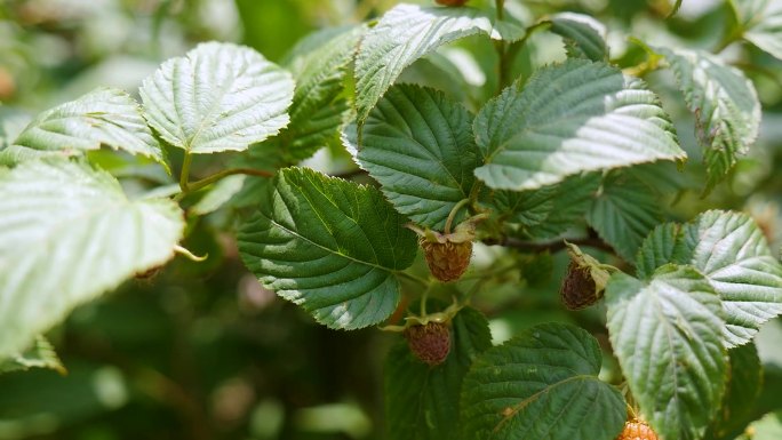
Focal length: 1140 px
<question>how wide the unripe raspberry near (583,280) is?
A: 1.1 inches
B: 5.2 inches
C: 0.5 inches
D: 2.4 inches</question>
<answer>C: 0.5 inches</answer>
<question>What's the minimum gripper opening that fits around the green stem near (218,177) (inches)?</question>
<answer>0.1 inches.</answer>
<question>Between the green leaf near (569,126) and the branch near (549,245), which is further from where the shot was taken?
A: the branch
B: the green leaf</question>
<answer>A: the branch</answer>
<question>I want to know how far the green stem near (218,177) is from the camera.
A: 14.5 inches
B: 8.5 inches</question>
<answer>A: 14.5 inches</answer>
<question>what is distance of the unripe raspberry near (583,280) to the camera
A: 8.2 inches
B: 13.3 inches</question>
<answer>B: 13.3 inches</answer>
